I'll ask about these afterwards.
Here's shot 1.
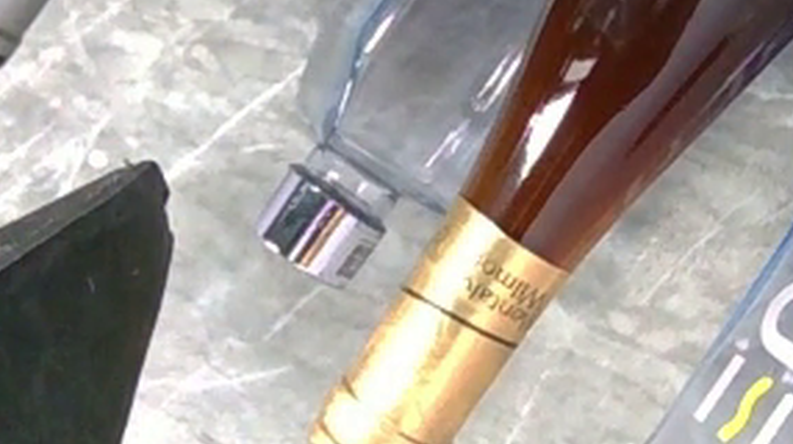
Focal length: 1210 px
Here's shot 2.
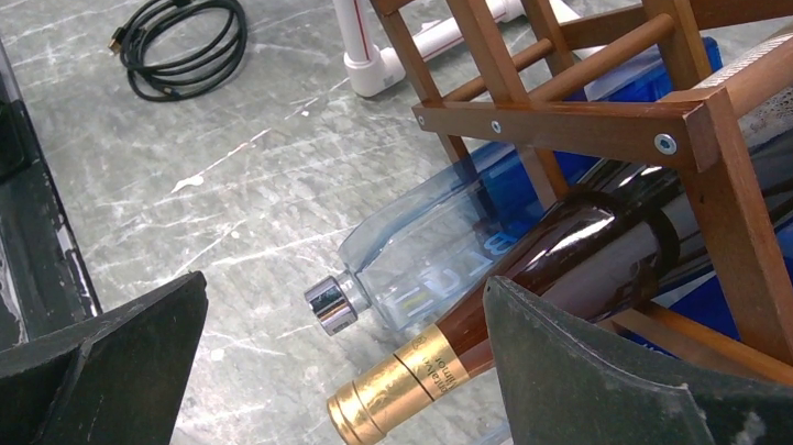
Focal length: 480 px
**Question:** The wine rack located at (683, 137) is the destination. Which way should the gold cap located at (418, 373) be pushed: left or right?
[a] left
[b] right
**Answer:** [b] right

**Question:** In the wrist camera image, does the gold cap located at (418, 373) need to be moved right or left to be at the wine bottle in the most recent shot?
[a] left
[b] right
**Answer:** [b] right

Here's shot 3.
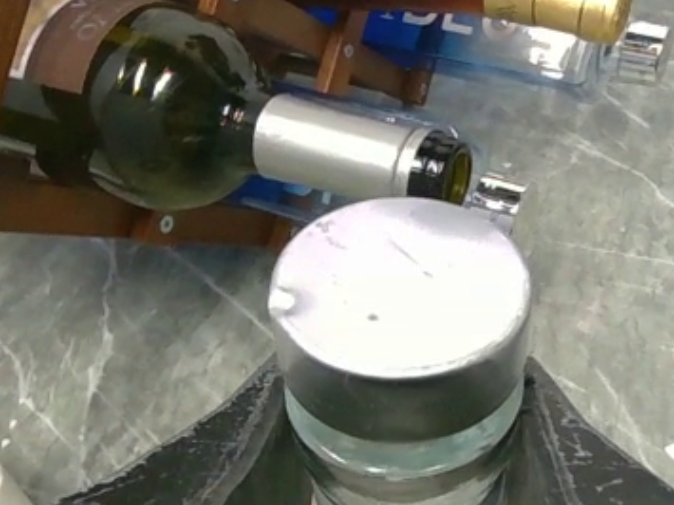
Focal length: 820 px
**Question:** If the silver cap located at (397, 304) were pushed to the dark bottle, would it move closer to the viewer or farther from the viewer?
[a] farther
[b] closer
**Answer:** [a] farther

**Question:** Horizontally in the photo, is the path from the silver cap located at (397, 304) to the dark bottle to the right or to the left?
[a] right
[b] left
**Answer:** [b] left

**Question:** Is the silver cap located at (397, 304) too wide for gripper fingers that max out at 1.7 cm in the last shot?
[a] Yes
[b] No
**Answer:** [a] Yes

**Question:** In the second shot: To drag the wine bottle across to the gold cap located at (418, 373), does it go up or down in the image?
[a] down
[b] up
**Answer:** [a] down

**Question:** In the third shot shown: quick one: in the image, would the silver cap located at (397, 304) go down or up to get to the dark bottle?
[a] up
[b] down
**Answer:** [a] up

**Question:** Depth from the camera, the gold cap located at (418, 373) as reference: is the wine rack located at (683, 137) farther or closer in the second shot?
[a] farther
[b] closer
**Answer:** [b] closer

